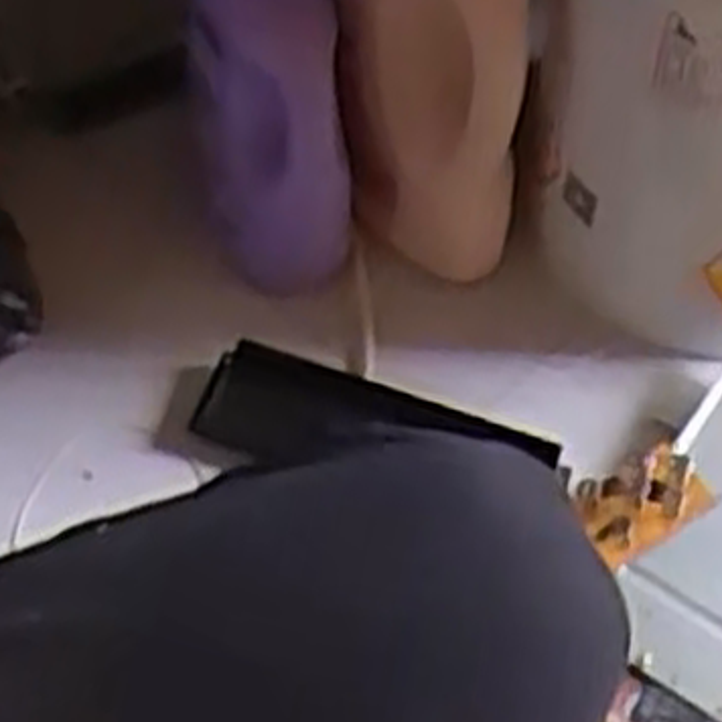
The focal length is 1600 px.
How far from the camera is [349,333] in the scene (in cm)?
107.4

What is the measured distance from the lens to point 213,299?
1125 millimetres

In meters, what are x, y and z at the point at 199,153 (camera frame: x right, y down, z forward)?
(-0.111, -0.145, 1.104)

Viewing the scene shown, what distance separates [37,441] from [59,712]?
1.682ft

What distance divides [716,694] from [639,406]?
0.180m

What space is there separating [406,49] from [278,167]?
109mm

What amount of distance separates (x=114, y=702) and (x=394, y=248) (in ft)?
2.220

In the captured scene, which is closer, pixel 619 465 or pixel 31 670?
pixel 31 670

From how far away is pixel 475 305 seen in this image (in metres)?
1.139

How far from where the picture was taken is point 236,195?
3.403ft

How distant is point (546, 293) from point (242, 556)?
0.640 metres

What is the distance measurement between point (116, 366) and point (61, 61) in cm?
20.8

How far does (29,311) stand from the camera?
949 mm

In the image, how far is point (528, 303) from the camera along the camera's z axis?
1110mm

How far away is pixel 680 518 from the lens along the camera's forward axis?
0.932 m

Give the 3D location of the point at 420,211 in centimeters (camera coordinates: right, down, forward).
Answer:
(4.0, -10.0, 106.5)

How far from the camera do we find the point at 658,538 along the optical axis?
928 mm

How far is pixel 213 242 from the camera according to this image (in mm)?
1125

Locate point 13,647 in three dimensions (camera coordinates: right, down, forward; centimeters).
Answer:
(-9.9, 8.1, 46.8)
